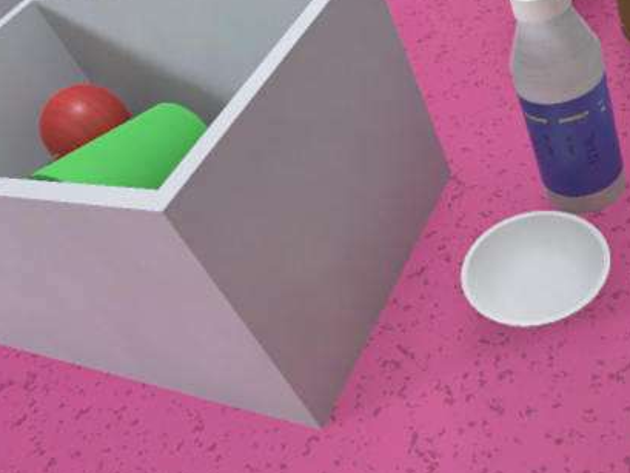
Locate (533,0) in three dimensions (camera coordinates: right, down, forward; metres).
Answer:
(0.108, -0.116, 0.368)

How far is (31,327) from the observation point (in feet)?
1.72

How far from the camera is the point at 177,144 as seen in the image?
0.50 meters

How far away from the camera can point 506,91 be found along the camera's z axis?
1.853ft

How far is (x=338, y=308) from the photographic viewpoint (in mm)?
426

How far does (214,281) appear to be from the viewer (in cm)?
34.5

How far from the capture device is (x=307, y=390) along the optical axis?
0.41 m

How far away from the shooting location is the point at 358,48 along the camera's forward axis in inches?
16.50

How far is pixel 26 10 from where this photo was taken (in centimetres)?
57.9

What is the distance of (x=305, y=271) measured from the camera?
399 mm
